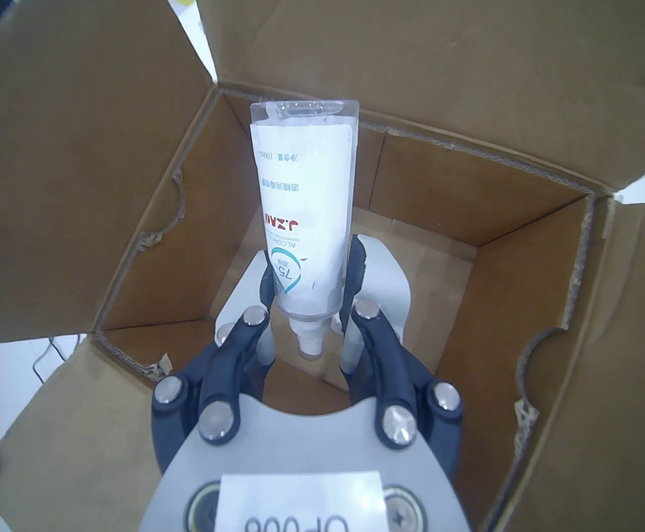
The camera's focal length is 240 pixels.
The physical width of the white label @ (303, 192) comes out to 3.6 cm.
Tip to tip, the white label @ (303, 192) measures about 8.2 cm.
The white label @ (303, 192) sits 9.2 cm from the camera.
